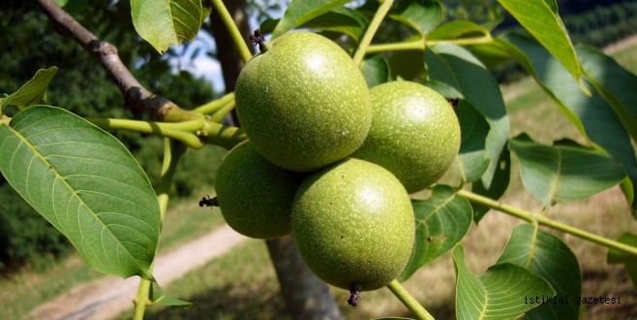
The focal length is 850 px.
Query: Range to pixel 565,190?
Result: Roughly 39.0 centimeters
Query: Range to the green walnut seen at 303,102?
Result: Roughly 29.1 centimeters
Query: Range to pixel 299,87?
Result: Roughly 29.0 centimeters
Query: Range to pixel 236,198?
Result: Roughly 31.7 centimeters
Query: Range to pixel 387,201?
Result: Roughly 29.3 centimeters
